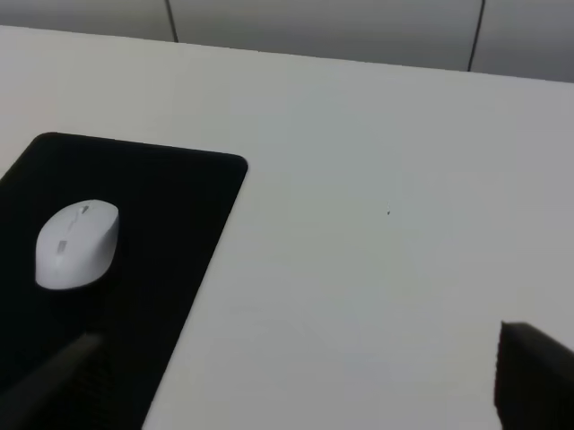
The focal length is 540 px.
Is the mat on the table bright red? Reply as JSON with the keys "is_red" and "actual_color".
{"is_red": false, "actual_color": "black"}

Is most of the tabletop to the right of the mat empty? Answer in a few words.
Yes, it's mostly bare.

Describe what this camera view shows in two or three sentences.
A pale tabletop fills most of the view, with a white computer mouse resting on a black mat at the left. Blurry dark shapes at the lower left and lower right edges look like the gripper's fingers. A grey surface with dark vertical lines runs along the top.

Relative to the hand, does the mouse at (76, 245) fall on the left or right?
Left

